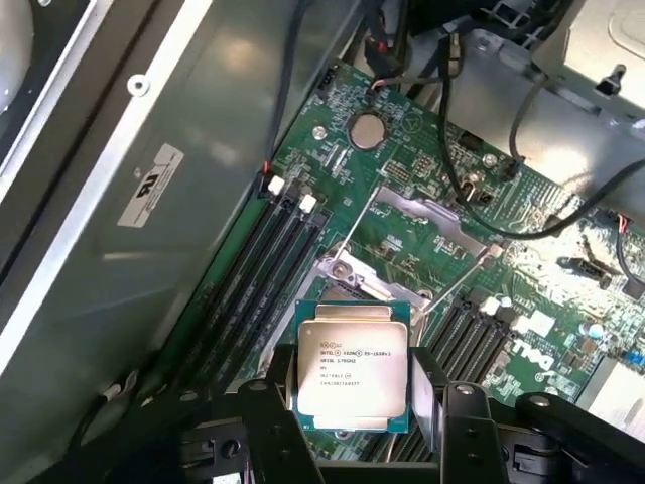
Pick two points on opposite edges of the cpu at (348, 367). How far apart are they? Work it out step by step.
Physical span ≈ 4.6 cm
Endpoints: (348, 301), (348, 431)
Span in the image = 431 − 301 = 130 px
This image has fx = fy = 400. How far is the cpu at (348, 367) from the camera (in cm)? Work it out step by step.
Distance = focal length × physical span ÷ span in the image = 400 × 4.6 ÷ 130 = 14.2 cm
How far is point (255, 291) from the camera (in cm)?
23.4
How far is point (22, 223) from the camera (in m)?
0.087
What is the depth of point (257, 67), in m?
0.155
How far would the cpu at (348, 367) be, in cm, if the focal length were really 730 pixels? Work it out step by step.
Distance = focal length × physical span ÷ span in the image = 730 × 4.6 ÷ 130 = 25.8 cm
